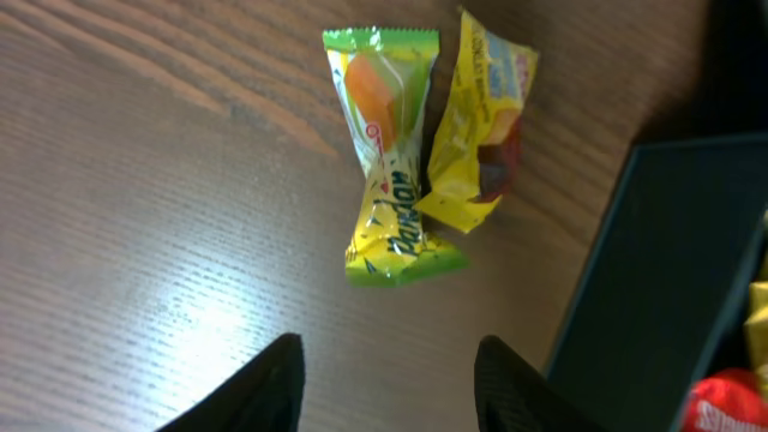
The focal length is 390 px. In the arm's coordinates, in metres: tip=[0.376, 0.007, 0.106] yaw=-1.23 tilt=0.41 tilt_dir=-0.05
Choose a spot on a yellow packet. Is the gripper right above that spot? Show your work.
Yellow packet: pixel (475, 150)
Going straight down, the gripper lands at: (355, 275)
Offset right in the picture ≈ 0.056 m
Offset up in the picture ≈ 0.057 m
Picture right, in the arm's axes = (cos(yaw), sin(yaw)) = (cos(-1.23), sin(-1.23)) = (0.334, -0.942)
Picture up, in the arm's axes = (-sin(yaw), cos(yaw)) = (0.942, 0.334)
Move = offset right · picture right + offset up · picture up = 0.056 · (0.334, -0.942) + 0.057 · (0.942, 0.334) = (0.072, -0.034) m
New position = tip + move = (0.376, 0.007) + (0.072, -0.034) = (0.448, -0.027) m
Length of the move = √(0.072² + (-0.034)²) = 0.080 m
Lined up (within 0.02 m)? 0.080 ≥ 0.02, so no
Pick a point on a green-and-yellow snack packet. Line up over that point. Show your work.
Green-and-yellow snack packet: pixel (379, 58)
Going straight down, the gripper lands at: (355, 275)
Offset right in the picture ≈ 0.013 m
Offset up in the picture ≈ 0.102 m
Picture right, in the arm's axes = (cos(yaw), sin(yaw)) = (cos(-1.23), sin(-1.23)) = (0.334, -0.942)
Picture up, in the arm's axes = (-sin(yaw), cos(yaw)) = (0.942, 0.334)
Move = offset right · picture right + offset up · picture up = 0.013 · (0.334, -0.942) + 0.102 · (0.942, 0.334) = (0.100, 0.022) m
New position = tip + move = (0.376, 0.007) + (0.100, 0.022) = (0.476, 0.029) m
Length of the move = √(0.100² + 0.022²) = 0.102 m
Lined up already (within 0.02 m)? 0.102 ≥ 0.02, so no
